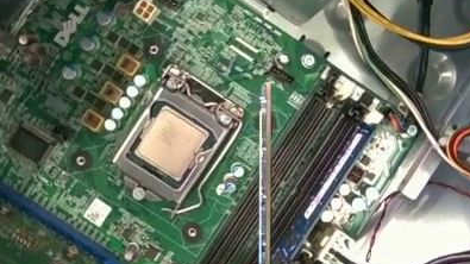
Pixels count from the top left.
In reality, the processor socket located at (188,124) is 47 mm wide.
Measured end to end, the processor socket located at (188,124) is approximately 67 mm.
